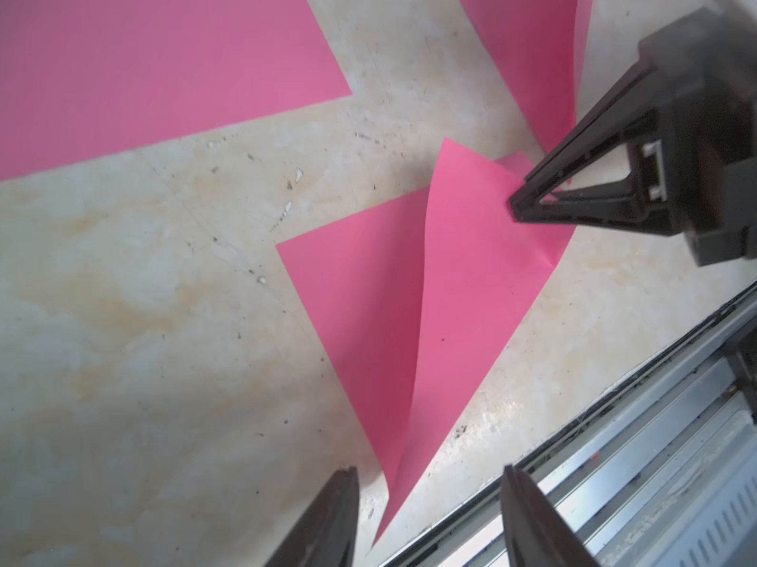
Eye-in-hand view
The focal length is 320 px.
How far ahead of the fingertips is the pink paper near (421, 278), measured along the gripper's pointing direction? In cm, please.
Something like 12.0 centimeters.

